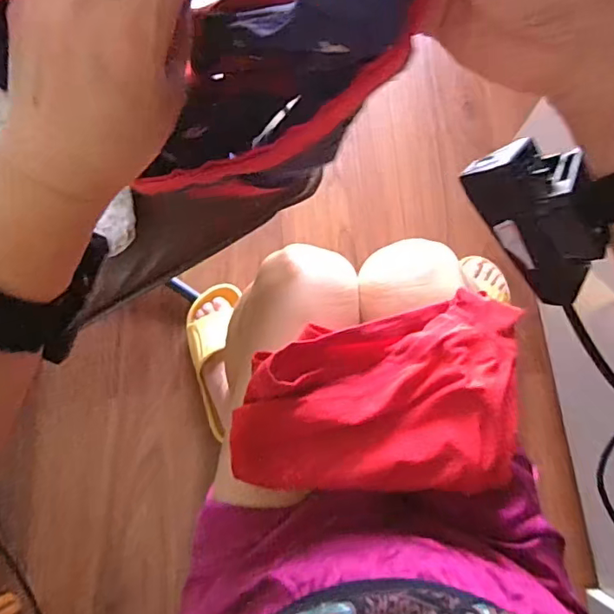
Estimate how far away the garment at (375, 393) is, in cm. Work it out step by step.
Edges: (231, 419), (517, 417)
Physical span ≈ 23.2 cm
Apparent span = √((517 − 231)² + (419 − 417)²) = 286 px
Focal length ≈ 530 px
Depth = focal length × physical span / apparent span = 530 × 23.2 / 286 = 43.0 cm
